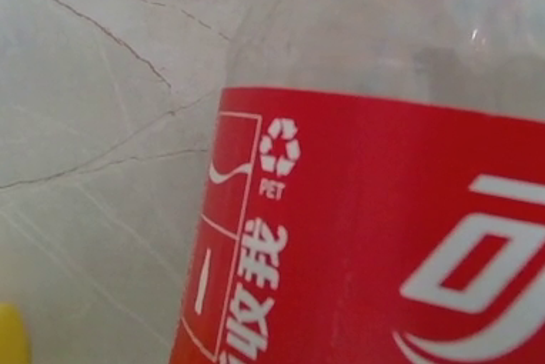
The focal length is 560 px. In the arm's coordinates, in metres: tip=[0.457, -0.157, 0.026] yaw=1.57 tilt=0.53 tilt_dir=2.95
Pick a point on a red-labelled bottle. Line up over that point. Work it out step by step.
Red-labelled bottle: at (465, 247)
Going straight down, the gripper lands at: (304, 332)
Error right in the picture ~ 0.010 m
Error up in the picture ~ 0.021 m
Picture right, in the arm's axes = (cos(yaw), sin(yaw)) = (cos(1.57), sin(1.57)) = (0.001, 1.000)
Picture up, in the arm's axes = (-sin(yaw), cos(yaw)) = (-1.000, 0.001)
Move = error right * picture right + error up * picture up = 0.010 * (0.001, 1.000) + 0.021 * (-1.000, 0.001) = (-0.021, 0.010) m
Goal = tip + move = (0.457, -0.157) + (-0.021, 0.010) = (0.436, -0.147) m
Length of the move = sqrt((-0.021)**2 + 0.010**2) = 0.023 m
Lined up already (within 0.02 m)? 0.023 >= 0.02, so no
